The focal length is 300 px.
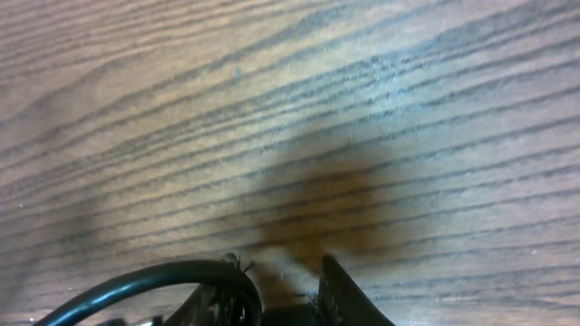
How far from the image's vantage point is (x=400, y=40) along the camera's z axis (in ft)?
0.373

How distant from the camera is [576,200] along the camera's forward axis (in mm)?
102

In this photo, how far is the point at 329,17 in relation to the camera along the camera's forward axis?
11.9 cm

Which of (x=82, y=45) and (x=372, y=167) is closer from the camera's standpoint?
(x=372, y=167)

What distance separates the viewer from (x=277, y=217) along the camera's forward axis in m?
0.123

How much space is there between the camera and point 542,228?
0.342ft

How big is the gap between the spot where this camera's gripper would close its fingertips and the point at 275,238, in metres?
0.029

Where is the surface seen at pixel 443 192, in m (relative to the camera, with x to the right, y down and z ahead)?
(0.059, 0.012, 0.111)

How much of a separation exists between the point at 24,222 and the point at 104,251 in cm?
4.9

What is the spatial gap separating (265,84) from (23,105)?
5.09 inches

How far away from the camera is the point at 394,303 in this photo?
114mm

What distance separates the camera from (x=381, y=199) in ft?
0.378

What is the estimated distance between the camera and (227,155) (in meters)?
0.128

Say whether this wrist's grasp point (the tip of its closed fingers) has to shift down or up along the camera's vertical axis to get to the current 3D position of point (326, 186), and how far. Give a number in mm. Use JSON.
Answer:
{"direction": "up", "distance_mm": 25}

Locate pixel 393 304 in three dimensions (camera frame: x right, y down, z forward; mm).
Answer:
(42, 56, 114)

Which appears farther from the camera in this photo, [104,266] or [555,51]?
[104,266]

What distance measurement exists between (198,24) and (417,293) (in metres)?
0.145

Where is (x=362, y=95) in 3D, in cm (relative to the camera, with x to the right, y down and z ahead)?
(3.0, -2.6, 11.7)

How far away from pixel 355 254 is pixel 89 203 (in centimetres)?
12.7

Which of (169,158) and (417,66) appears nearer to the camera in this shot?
(417,66)

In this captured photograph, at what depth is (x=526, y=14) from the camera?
10.5 cm

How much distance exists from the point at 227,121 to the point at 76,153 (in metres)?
0.080

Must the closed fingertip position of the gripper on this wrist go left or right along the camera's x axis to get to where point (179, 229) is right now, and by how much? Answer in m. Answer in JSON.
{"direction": "left", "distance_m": 0.048}

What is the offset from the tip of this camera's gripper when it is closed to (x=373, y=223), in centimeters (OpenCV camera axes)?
(3.4, -1.1, 2.1)

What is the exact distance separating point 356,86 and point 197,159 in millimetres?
75
